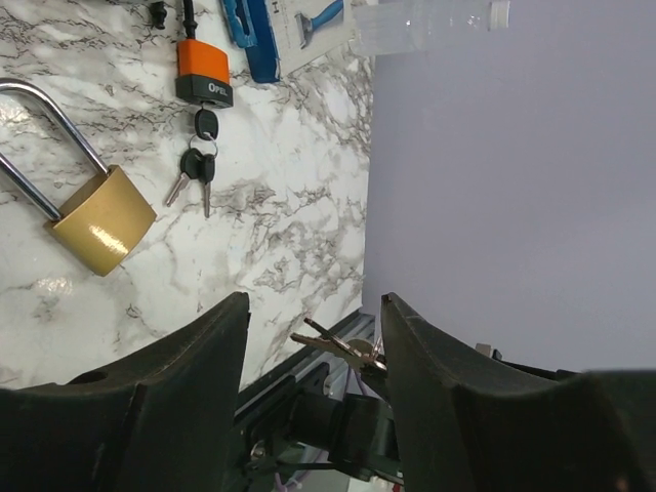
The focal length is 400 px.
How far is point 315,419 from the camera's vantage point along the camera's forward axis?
48.9 centimetres

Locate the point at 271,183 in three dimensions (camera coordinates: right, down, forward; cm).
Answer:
(-6.4, -7.2, 43.2)

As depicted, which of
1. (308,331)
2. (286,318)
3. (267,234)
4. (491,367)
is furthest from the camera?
(308,331)

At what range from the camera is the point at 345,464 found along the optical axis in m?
0.443

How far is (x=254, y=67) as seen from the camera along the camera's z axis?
0.373m

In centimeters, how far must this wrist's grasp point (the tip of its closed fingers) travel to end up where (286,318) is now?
35.4

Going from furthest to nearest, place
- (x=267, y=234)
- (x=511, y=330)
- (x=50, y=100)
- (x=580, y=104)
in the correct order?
1. (x=511, y=330)
2. (x=580, y=104)
3. (x=267, y=234)
4. (x=50, y=100)

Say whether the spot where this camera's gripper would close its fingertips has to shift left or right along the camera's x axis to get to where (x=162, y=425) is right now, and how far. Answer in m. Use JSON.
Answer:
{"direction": "left", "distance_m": 0.025}

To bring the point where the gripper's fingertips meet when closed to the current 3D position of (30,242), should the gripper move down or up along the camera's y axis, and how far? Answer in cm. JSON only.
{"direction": "up", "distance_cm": 2.3}

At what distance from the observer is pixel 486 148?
655 millimetres

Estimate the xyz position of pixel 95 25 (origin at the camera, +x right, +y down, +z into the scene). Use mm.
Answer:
(-142, -137, 241)

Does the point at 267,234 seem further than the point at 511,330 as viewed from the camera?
No

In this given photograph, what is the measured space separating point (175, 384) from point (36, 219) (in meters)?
0.201

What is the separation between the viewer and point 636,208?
0.576 m

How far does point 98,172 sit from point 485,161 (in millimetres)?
579

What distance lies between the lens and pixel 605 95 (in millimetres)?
579

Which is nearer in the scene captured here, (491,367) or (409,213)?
(491,367)

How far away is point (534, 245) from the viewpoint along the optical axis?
0.640 meters

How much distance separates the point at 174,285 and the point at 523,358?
1.921 ft

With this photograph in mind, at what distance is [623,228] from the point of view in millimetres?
585

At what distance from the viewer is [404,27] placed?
0.529m

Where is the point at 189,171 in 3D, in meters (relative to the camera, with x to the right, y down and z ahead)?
(-0.112, -0.062, 0.315)

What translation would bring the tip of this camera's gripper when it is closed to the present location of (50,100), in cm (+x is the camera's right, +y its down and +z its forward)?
(-14.6, -10.1, 6.7)

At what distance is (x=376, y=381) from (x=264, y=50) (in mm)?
315

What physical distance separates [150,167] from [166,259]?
0.071 metres

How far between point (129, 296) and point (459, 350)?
26.1 cm

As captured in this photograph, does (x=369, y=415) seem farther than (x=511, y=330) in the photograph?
No
